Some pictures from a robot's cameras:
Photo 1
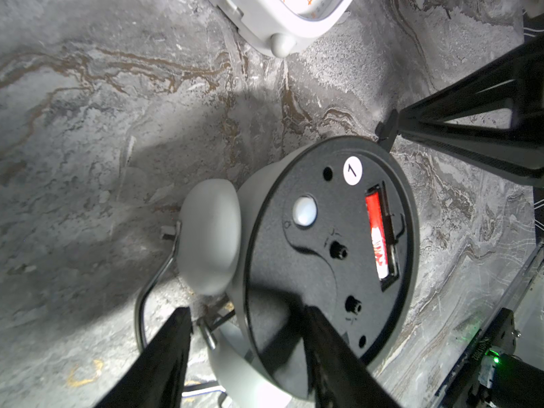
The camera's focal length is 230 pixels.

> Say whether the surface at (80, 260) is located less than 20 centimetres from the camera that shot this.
Yes.
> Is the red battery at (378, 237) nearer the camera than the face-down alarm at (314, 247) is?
No.
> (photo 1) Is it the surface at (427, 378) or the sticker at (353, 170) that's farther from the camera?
The surface at (427, 378).
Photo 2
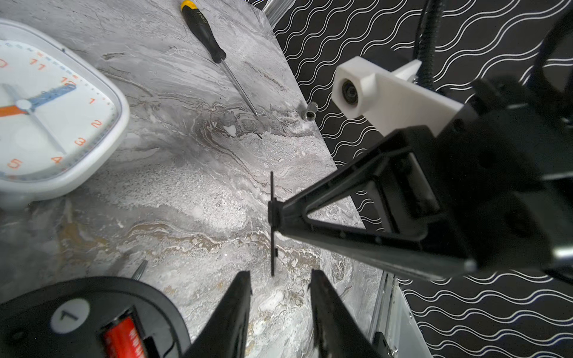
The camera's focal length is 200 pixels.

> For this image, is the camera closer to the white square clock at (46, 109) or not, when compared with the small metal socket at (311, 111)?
Yes.
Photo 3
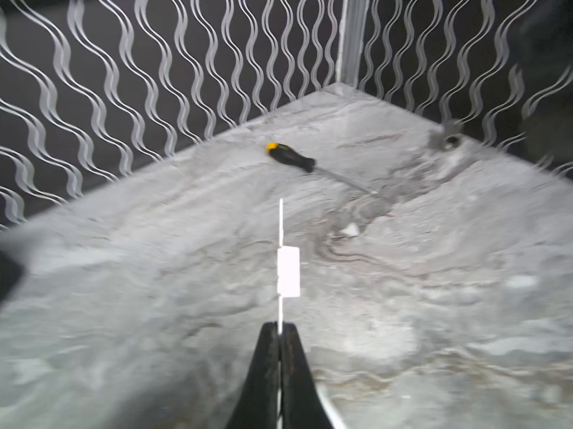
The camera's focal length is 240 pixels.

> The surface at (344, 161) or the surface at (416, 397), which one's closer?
The surface at (416, 397).
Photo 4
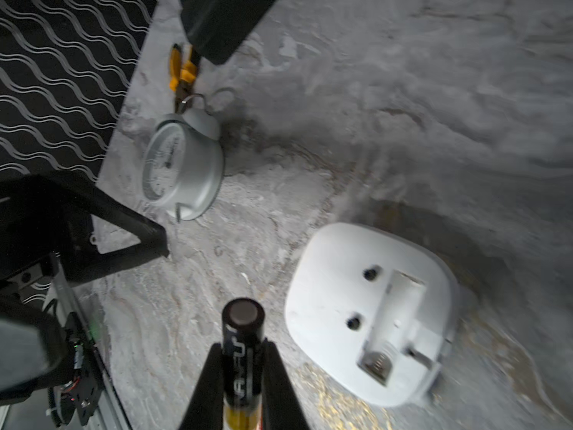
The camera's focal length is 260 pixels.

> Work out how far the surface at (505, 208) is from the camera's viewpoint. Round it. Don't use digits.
Seventeen centimetres.
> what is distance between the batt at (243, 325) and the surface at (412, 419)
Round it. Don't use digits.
Sixteen centimetres.
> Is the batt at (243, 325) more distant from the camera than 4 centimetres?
Yes.
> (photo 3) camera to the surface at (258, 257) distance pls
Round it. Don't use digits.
Twenty-nine centimetres.
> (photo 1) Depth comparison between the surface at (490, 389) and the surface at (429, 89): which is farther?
The surface at (490, 389).
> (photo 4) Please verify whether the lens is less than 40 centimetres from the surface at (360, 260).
Yes.
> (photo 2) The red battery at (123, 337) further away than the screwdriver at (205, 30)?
No.
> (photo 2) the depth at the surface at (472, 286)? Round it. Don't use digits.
Forty-five centimetres.
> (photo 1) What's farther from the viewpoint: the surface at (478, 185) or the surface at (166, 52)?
The surface at (478, 185).
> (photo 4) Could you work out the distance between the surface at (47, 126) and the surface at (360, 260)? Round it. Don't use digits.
Seventy-one centimetres.
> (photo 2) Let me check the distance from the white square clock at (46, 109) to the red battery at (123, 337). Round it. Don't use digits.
Fourteen centimetres.
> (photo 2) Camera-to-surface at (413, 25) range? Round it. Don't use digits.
Forty-three centimetres.
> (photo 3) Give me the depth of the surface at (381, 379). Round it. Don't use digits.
Twenty-one centimetres.
